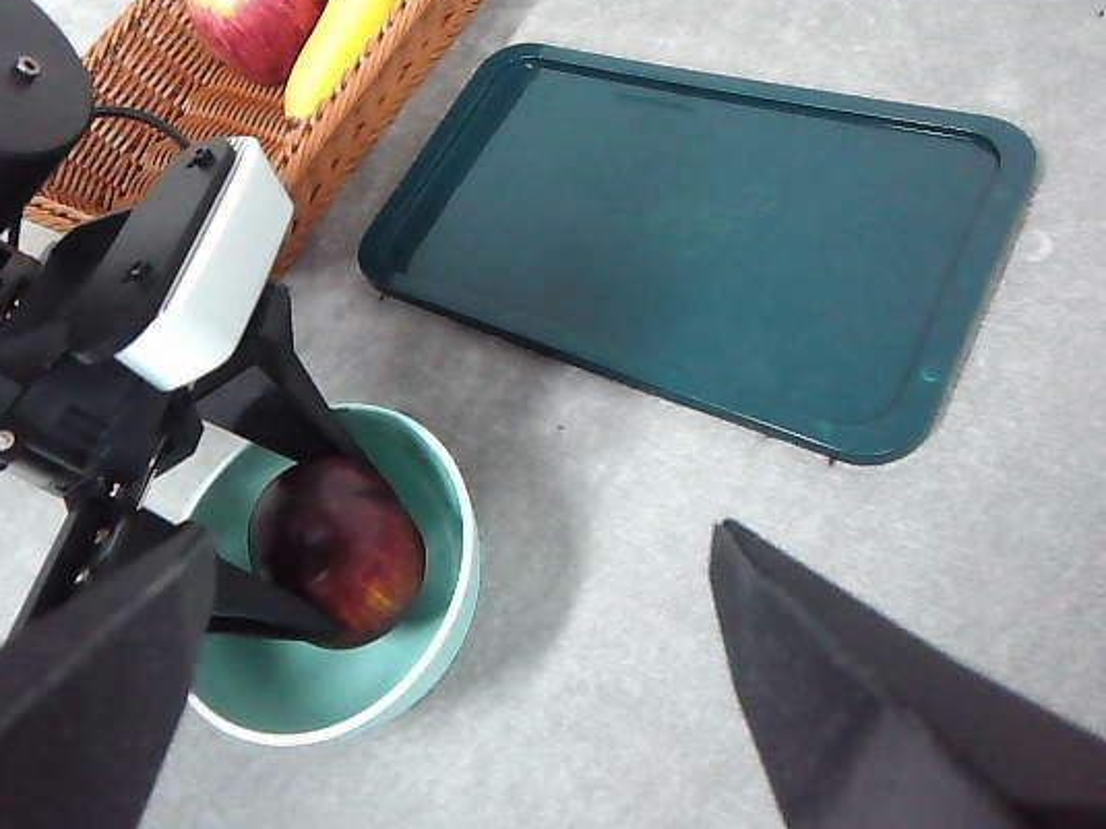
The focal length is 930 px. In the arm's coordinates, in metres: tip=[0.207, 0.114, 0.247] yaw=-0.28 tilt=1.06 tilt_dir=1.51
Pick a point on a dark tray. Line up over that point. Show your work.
Dark tray: at (767, 255)
Spot straight below the gripper: below the image
Error right in the image ≈ 0.057 m
Error up in the image ≈ 0.209 m
Image right, in the arm's axes = (cos(yaw), sin(yaw)) = (cos(-0.28), sin(-0.28)) = (0.961, -0.276)
Image up, in the arm's axes = (-sin(yaw), cos(yaw)) = (0.276, 0.961)
Move = error right * image right + error up * image up = 0.057 * (0.961, -0.276) + 0.209 * (0.276, 0.961) = (0.112, 0.185) m
New position = tip + move = (0.207, 0.114) + (0.112, 0.185) = (0.319, 0.299) m
Distance to move = sqrt(0.112^2 + 0.185^2) = 0.216 m
Lined up before the move (within 0.02 m)? 0.216 >= 0.02, so no
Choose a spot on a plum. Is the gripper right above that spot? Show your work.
Plum: at (331, 534)
Spot straight below the gripper: below the image
Error right in the image ≈ -0.094 m
Error up in the image ≈ 0.074 m
Image right, in the arm's axes = (cos(yaw), sin(yaw)) = (cos(-0.28), sin(-0.28)) = (0.961, -0.276)
Image up, in the arm's axes = (-sin(yaw), cos(yaw)) = (0.276, 0.961)
Move = error right * image right + error up * image up = -0.094 * (0.961, -0.276) + 0.074 * (0.276, 0.961) = (-0.070, 0.097) m
New position = tip + move = (0.207, 0.114) + (-0.070, 0.097) = (0.137, 0.211) m
Distance to move = sqrt((-0.070)^2 + 0.097^2) = 0.120 m
Lined up (within 0.02 m)? 0.120 >= 0.02, so no
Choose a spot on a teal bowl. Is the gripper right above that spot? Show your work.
Teal bowl: at (275, 693)
Spot straight below the gripper: below the image
Error right in the image ≈ -0.133 m
Error up in the image ≈ 0.041 m
Image right, in the arm's axes = (cos(yaw), sin(yaw)) = (cos(-0.28), sin(-0.28)) = (0.961, -0.276)
Image up, in the arm's axes = (-sin(yaw), cos(yaw)) = (0.276, 0.961)
Move = error right * image right + error up * image up = -0.133 * (0.961, -0.276) + 0.041 * (0.276, 0.961) = (-0.116, 0.076) m
New position = tip + move = (0.207, 0.114) + (-0.116, 0.076) = (0.091, 0.190) m
Distance to move = sqrt((-0.116)^2 + 0.076^2) = 0.139 m
Lined up (within 0.02 m)? 0.139 >= 0.02, so no
